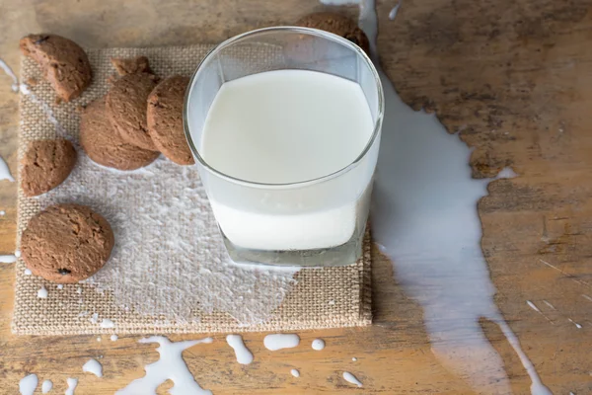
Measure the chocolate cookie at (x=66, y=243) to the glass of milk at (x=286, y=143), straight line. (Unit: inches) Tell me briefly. About 5.5 inches, straight-line.
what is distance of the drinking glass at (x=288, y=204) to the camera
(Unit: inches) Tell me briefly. Approximately 15.8 inches.
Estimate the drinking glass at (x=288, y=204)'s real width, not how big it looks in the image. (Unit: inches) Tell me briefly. I'd say 3.2 inches.
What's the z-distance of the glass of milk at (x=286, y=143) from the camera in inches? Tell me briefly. Depth: 16.4 inches.
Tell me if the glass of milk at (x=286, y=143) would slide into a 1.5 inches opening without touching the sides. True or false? False
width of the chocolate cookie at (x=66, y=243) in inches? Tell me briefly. Close to 1.9 inches.
